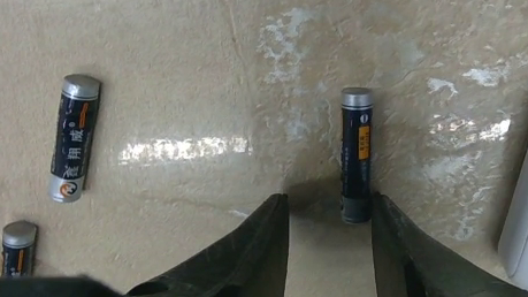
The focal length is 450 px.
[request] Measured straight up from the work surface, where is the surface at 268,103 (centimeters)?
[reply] 0.0
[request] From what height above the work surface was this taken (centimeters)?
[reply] 13.7
